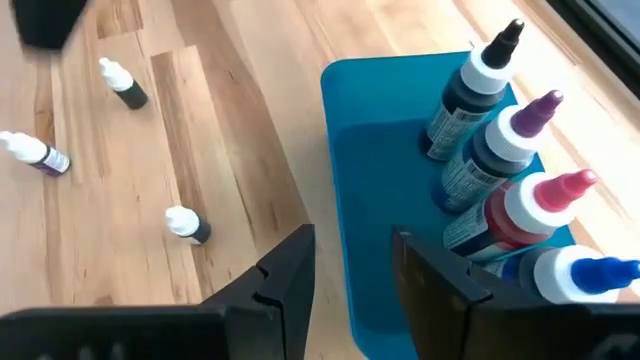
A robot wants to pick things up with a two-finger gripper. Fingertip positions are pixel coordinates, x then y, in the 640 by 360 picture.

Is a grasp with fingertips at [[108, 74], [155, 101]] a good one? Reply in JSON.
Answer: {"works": true}

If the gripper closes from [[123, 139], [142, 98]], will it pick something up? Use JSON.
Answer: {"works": false, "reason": "misses"}

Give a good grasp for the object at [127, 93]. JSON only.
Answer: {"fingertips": [[110, 110], [145, 70]]}

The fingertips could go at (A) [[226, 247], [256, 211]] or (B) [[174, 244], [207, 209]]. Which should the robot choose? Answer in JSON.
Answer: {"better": "B", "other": "misses"}

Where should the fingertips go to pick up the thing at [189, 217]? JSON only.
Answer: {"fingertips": [[176, 253], [213, 208]]}

